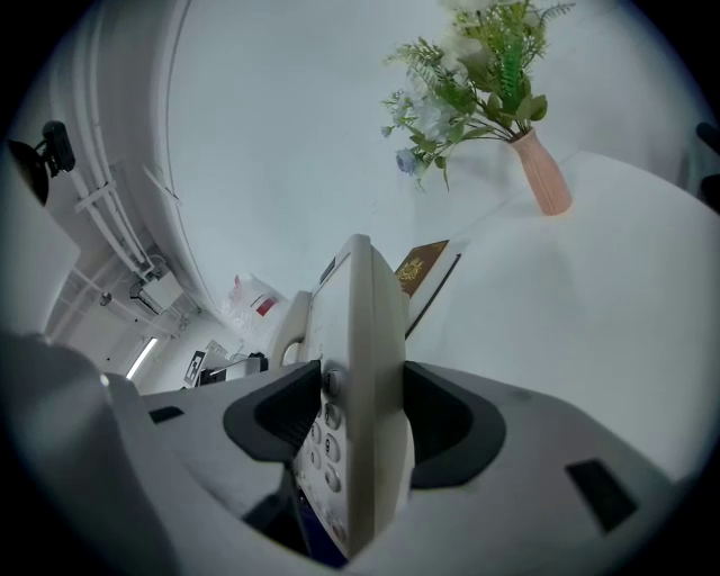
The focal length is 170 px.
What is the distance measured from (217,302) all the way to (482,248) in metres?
3.32

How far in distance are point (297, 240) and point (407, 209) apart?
429mm

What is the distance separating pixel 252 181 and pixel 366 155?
1.463 ft

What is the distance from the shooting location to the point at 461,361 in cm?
19.0

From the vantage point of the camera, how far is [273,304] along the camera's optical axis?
1029 millimetres

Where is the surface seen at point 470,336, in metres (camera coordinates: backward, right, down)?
(-0.202, 0.154, 0.076)

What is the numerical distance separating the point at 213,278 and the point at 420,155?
2.16 m

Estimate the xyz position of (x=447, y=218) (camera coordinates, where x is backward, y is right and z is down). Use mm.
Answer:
(-379, 220, -156)

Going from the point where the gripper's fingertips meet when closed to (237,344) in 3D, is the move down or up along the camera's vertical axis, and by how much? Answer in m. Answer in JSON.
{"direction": "down", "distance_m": 1.667}

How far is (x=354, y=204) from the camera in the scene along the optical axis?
1.471ft

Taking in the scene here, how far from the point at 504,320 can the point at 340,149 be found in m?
0.48

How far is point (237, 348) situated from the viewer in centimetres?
387.6

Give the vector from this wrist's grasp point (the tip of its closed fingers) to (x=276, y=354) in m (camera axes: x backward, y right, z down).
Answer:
(-0.040, -0.072, 0.017)

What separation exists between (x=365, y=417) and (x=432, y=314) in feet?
0.85

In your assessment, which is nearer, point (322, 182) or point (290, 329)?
point (290, 329)

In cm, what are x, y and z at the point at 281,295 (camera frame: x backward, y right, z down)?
(-102.6, -48.6, 8.7)

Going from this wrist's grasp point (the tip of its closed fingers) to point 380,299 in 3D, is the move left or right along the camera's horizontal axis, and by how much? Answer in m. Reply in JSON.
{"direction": "right", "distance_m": 0.021}

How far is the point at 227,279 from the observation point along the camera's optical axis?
4.311ft

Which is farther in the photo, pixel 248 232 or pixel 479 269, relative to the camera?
pixel 248 232

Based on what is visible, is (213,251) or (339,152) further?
(213,251)

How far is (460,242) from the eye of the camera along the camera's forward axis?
360mm

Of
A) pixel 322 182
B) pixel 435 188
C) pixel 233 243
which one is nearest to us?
pixel 435 188

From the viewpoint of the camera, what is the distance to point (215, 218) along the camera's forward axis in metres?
0.77

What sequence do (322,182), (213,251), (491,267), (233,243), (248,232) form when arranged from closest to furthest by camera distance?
(491,267) < (322,182) < (248,232) < (233,243) < (213,251)

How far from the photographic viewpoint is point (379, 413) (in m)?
0.08

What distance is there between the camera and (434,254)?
33.5 centimetres

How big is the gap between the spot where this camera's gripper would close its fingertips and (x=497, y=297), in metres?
0.23
